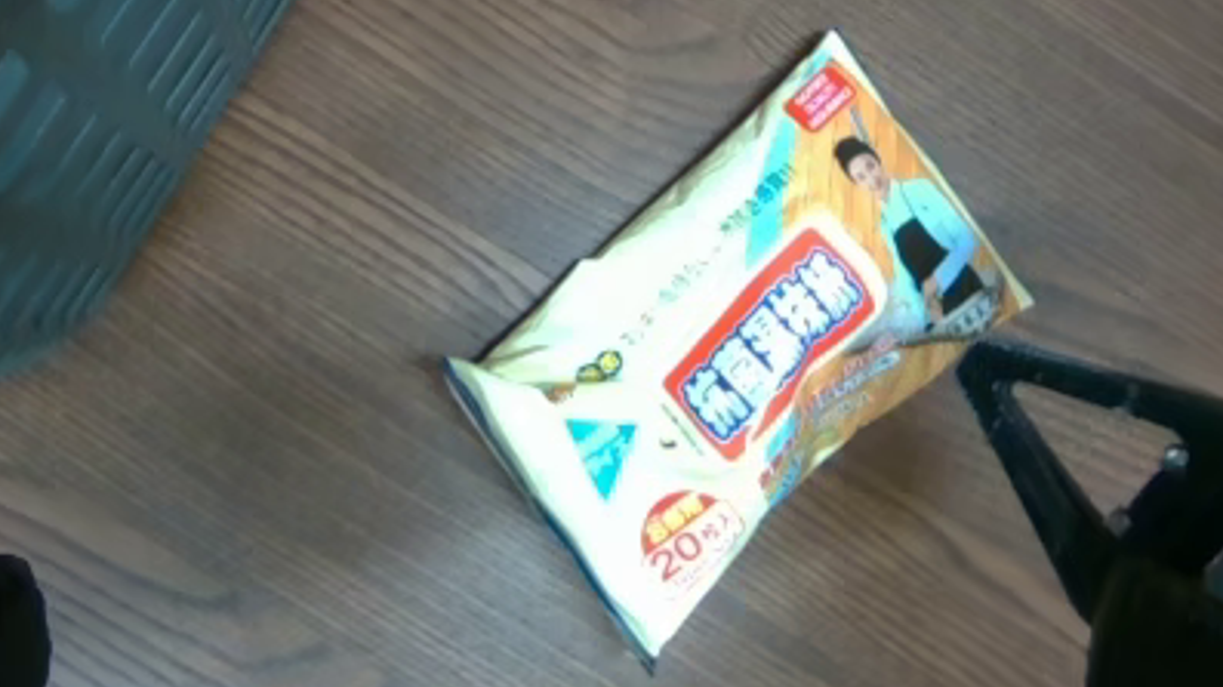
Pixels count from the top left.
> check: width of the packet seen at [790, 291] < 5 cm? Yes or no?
no
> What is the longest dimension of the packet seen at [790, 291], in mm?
200
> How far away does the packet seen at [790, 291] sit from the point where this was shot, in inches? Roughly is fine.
15
